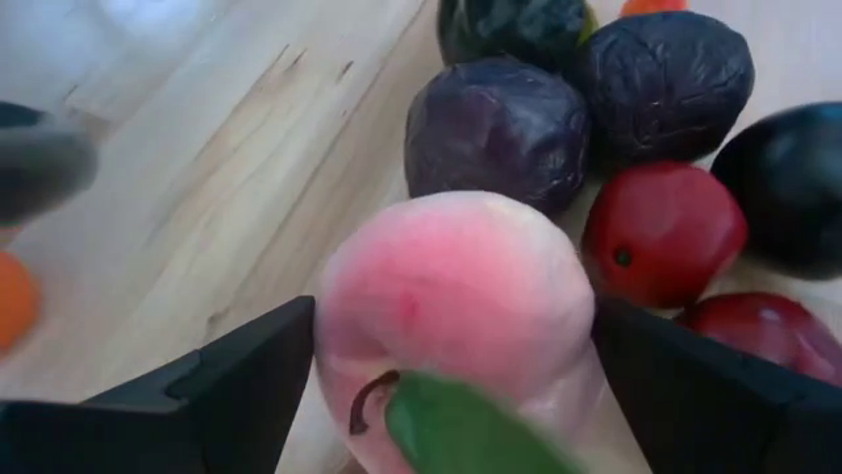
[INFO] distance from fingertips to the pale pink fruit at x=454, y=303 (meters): 0.02
